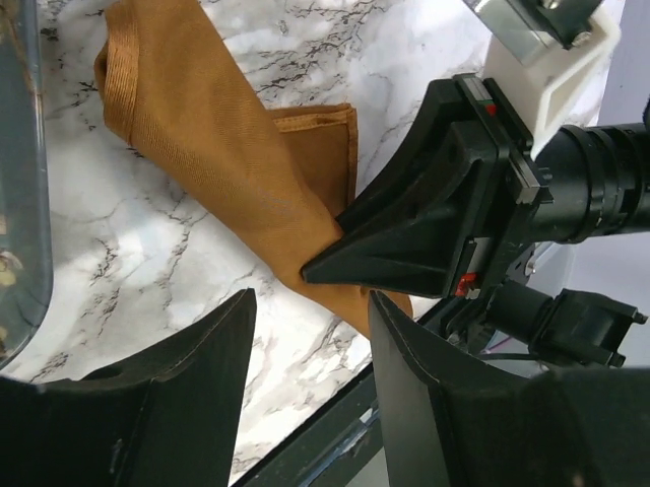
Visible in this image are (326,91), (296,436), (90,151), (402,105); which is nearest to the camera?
(90,151)

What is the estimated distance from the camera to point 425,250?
0.201m

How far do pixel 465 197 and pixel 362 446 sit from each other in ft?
1.057

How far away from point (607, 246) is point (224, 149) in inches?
27.87

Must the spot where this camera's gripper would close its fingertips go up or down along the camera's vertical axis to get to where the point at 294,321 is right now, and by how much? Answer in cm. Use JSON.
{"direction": "down", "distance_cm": 3.1}

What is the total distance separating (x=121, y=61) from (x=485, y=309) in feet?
1.442

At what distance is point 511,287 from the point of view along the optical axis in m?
0.459

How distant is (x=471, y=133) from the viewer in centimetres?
15.5

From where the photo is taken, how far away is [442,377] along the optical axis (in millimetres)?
69

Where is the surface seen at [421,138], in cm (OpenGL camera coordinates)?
(4.4, 5.2, -18.7)

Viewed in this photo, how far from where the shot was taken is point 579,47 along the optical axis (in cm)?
13.6

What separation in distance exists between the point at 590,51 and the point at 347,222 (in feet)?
0.418

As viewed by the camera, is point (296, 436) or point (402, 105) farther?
point (296, 436)

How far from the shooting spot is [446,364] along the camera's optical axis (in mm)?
79

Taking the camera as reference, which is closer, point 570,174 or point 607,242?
point 570,174

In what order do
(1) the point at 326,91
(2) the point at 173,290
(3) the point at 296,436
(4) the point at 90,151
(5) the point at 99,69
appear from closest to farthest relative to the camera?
(5) the point at 99,69 < (4) the point at 90,151 < (2) the point at 173,290 < (1) the point at 326,91 < (3) the point at 296,436

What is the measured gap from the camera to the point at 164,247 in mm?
190

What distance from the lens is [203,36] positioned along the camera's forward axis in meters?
0.146

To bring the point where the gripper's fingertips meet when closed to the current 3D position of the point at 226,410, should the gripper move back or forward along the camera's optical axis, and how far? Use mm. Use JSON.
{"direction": "back", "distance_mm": 42}

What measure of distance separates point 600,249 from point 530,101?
2.105 feet

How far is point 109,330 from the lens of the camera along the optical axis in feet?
0.610

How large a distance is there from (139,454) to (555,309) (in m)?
0.446

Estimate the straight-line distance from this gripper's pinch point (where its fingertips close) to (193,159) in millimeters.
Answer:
71

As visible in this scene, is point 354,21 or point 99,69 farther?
point 354,21

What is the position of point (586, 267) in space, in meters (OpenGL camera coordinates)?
(0.457, -0.033, -0.695)

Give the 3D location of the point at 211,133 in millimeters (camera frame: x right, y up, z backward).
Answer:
(-45, 45, -155)

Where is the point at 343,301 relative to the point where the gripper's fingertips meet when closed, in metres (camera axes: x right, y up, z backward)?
(0.016, -0.013, -0.091)
